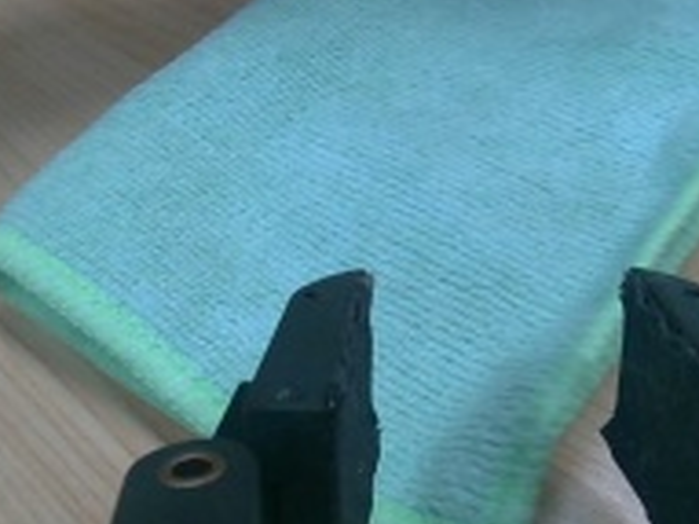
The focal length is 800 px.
Tell me the distance between the camera and the point at (697, 16). Reply in plain English. I'd estimate 179 millimeters.
depth check: the point at (664, 283) vs the point at (203, 49), which is farther
Reply in plain English. Probably the point at (203, 49).
Give the 3D distance separating the point at (265, 415) and the point at (499, 119). Reply in plain English. It comes to 116 millimeters.
what depth is the point at (265, 415) at
Reply in plain English. 74 millimeters, roughly.
So how far is the point at (697, 16) from the point at (664, 283)? Reply in plain English. Roughly 113 millimeters.
